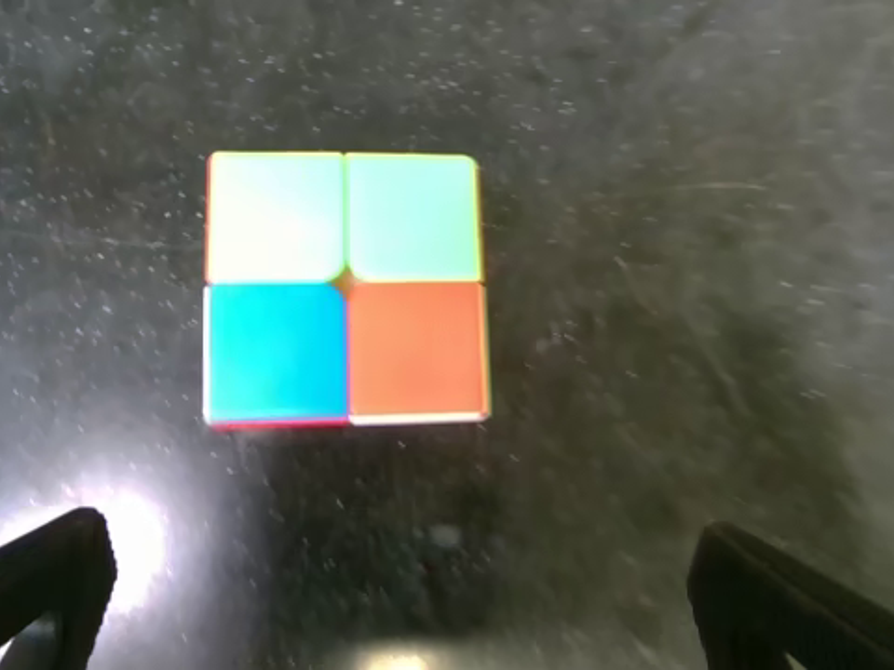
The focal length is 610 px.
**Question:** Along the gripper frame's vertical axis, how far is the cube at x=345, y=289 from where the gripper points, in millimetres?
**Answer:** It's 30 mm up in the gripper's frame.

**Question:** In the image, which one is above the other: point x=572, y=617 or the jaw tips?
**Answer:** The jaw tips appear above point x=572, y=617 in the image.

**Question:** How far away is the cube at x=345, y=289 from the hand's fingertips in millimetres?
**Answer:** 42 mm from the fingertips.

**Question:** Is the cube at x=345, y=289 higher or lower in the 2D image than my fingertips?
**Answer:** The cube at x=345, y=289 is higher in the 2D image.

